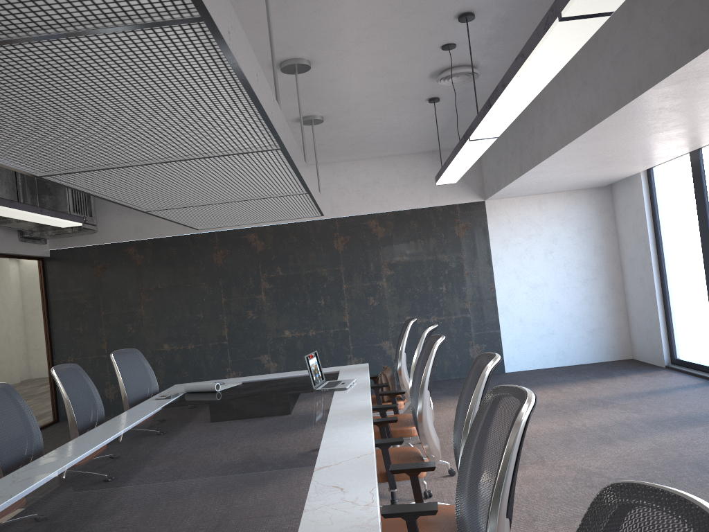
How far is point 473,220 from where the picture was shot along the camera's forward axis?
29.7 feet

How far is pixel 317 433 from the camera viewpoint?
333cm

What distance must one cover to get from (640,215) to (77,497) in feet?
25.1

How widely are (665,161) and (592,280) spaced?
2.40 m

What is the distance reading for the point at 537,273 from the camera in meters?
9.01

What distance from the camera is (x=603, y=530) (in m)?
0.98

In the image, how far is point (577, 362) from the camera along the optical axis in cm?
897

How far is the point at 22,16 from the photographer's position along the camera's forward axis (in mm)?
1600

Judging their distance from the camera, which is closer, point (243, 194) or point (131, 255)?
point (243, 194)

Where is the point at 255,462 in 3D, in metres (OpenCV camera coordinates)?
(-0.47, 0.92, 2.89)

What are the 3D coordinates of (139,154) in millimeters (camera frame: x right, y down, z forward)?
(-1104, -574, 3154)

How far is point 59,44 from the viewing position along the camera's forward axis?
5.86 ft

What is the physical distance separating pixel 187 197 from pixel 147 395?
220cm

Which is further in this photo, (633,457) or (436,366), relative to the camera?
(436,366)

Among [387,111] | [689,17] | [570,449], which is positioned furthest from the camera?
[387,111]

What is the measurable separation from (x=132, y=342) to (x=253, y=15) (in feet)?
20.7

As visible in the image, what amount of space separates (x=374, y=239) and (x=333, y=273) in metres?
0.79

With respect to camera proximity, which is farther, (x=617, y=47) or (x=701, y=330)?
(x=701, y=330)

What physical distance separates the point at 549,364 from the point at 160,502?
747 cm

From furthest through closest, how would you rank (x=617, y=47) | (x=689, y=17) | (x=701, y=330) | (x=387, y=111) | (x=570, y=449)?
(x=701, y=330) > (x=387, y=111) > (x=570, y=449) > (x=617, y=47) > (x=689, y=17)

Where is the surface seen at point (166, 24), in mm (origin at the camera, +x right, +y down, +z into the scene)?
(-517, -664, 1690)

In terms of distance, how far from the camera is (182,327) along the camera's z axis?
9.06 meters

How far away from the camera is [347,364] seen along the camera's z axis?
9010 mm
